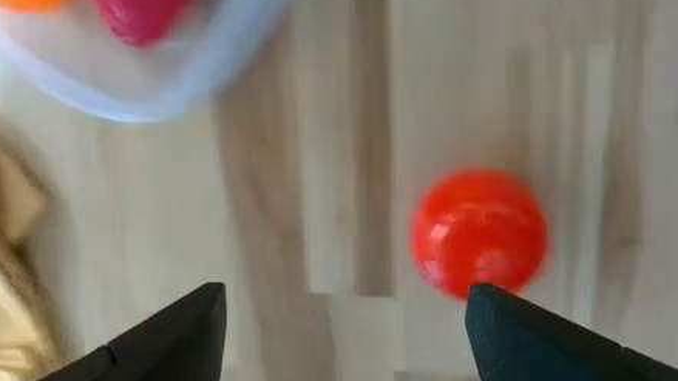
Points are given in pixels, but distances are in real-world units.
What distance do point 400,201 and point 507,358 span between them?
0.468ft

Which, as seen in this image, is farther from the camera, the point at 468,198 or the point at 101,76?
the point at 101,76

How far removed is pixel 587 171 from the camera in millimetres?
211

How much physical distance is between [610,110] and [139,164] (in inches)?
8.58

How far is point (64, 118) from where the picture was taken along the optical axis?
0.262m

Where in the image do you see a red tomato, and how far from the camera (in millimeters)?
[477,233], 194 millimeters

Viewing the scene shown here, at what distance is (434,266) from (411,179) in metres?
0.044

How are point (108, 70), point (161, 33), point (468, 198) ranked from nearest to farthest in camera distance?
point (468, 198), point (161, 33), point (108, 70)

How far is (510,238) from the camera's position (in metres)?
0.190

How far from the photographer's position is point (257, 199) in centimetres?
24.6

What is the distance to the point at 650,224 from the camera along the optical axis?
209 millimetres

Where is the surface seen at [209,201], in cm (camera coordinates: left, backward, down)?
(6.6, -25.2, 0.6)

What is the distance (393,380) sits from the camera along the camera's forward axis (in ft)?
0.816

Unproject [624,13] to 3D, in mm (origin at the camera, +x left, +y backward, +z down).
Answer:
(-107, -198, -67)

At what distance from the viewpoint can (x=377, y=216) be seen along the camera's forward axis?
23.4 cm

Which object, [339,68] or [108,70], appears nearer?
[339,68]

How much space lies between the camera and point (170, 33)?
0.782ft

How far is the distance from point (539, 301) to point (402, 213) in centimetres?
7.2
